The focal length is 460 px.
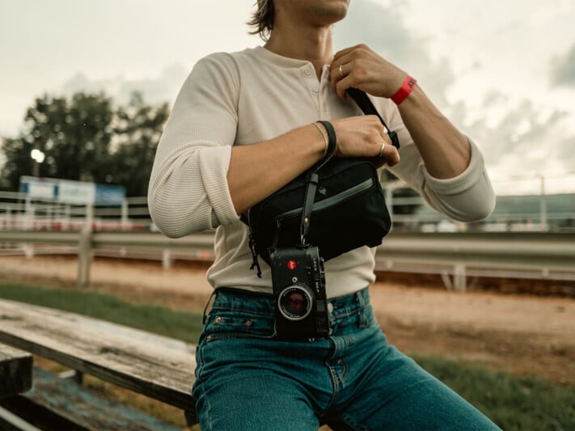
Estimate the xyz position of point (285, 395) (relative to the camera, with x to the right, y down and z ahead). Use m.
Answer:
(0.00, 0.36, 0.93)

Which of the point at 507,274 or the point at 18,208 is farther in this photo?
the point at 18,208

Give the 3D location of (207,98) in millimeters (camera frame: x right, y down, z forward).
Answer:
(-185, -272, 1076)

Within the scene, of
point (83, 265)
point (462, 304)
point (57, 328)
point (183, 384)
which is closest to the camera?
point (183, 384)

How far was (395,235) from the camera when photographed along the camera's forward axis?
13.0 feet

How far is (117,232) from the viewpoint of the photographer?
270 inches

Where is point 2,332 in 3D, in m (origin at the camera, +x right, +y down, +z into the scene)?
(-1.35, 0.56, 2.22)

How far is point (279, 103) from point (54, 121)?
143 ft

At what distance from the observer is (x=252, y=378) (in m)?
0.94

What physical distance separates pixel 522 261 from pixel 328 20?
7.75 feet

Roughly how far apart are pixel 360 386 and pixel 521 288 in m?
6.55

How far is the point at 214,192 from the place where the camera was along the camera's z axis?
931 millimetres

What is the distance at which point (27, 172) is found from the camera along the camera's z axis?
3657 centimetres

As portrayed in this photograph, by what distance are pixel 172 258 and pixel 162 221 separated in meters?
10.1

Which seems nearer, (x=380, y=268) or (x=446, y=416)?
(x=446, y=416)

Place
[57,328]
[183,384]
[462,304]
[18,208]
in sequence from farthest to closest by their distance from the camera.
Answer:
1. [18,208]
2. [462,304]
3. [57,328]
4. [183,384]

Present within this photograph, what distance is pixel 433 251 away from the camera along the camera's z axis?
364 centimetres

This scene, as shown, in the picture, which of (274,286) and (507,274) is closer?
(274,286)

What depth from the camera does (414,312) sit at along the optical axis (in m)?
5.01

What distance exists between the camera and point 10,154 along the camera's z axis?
119ft

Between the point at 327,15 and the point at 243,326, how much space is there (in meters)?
0.79

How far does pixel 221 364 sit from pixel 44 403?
1.32m

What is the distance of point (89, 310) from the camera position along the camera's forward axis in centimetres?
468
